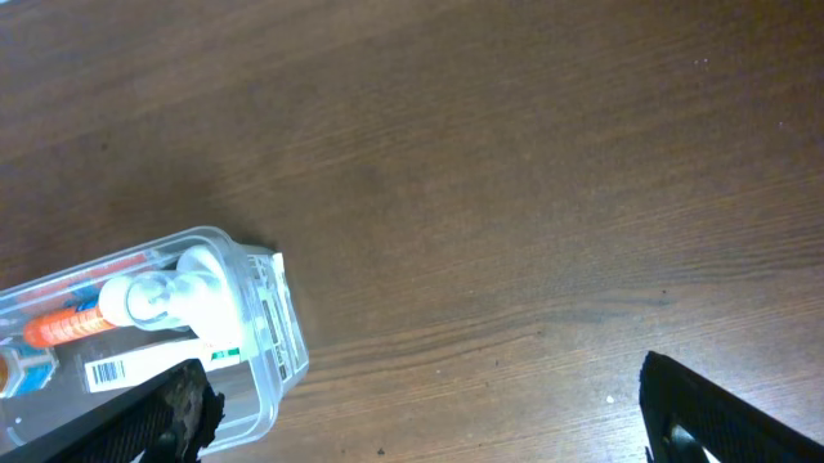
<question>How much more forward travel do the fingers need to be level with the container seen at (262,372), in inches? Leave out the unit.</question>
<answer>4.7</answer>
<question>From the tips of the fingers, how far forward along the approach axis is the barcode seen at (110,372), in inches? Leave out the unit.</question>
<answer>6.2</answer>
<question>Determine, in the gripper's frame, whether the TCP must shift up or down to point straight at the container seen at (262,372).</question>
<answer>down</answer>
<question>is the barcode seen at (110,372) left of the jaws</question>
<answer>yes</answer>
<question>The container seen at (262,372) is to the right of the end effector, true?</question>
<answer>no</answer>
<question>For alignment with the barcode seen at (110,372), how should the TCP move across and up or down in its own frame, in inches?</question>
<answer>8.6 left / 5.9 down</answer>
